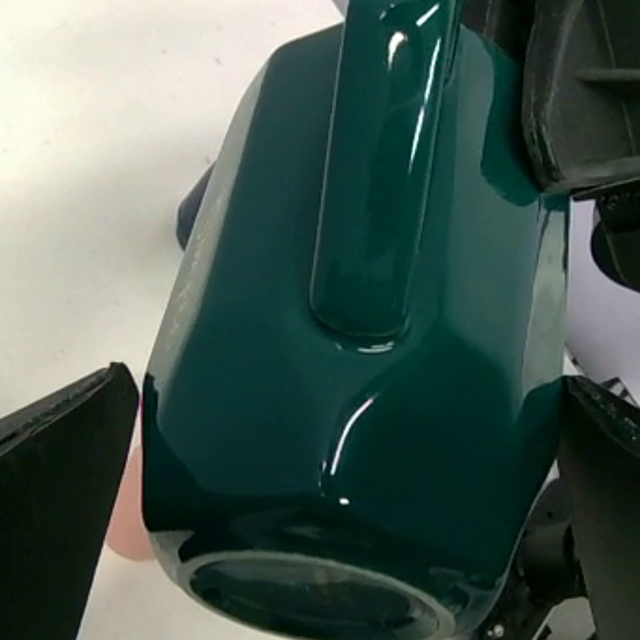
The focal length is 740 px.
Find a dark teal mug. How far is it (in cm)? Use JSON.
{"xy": [355, 378], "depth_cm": 11.0}
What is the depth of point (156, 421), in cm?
11.4
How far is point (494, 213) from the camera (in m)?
0.13
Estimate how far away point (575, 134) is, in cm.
15.2
